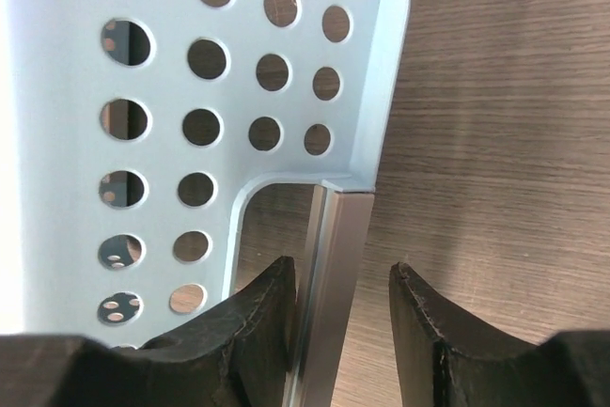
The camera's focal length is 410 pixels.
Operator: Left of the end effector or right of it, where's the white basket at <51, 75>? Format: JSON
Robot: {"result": "left"}
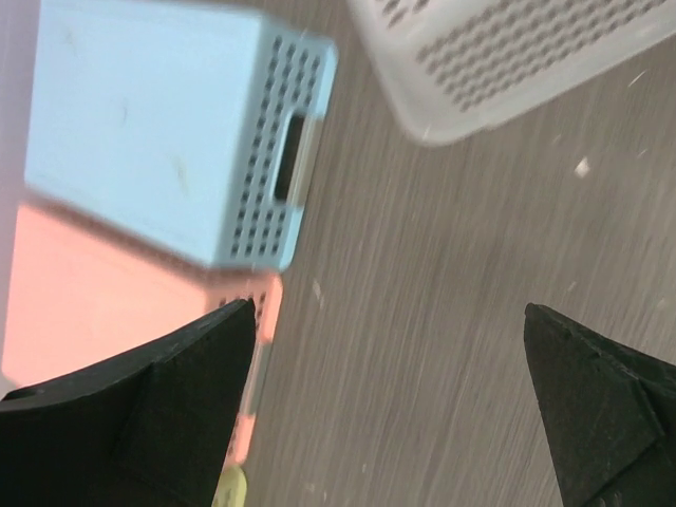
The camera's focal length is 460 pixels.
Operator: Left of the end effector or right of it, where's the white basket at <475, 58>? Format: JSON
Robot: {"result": "right"}
